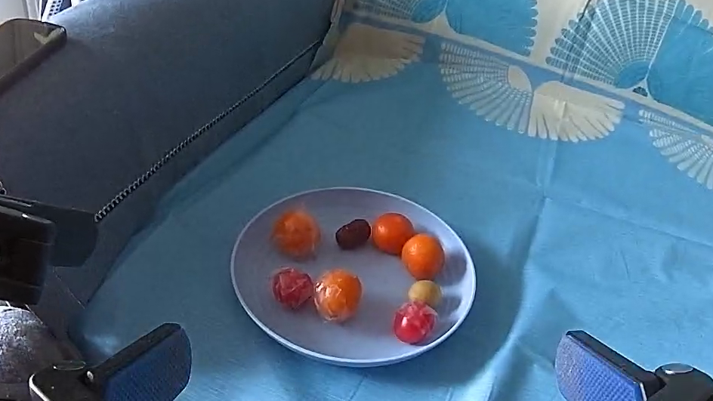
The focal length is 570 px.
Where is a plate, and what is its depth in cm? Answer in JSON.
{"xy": [360, 342], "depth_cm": 40.7}
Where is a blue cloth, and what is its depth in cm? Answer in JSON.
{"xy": [595, 236], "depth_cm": 53.4}
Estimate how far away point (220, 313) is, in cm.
41.4
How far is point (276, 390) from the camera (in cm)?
37.2
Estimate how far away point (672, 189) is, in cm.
60.1
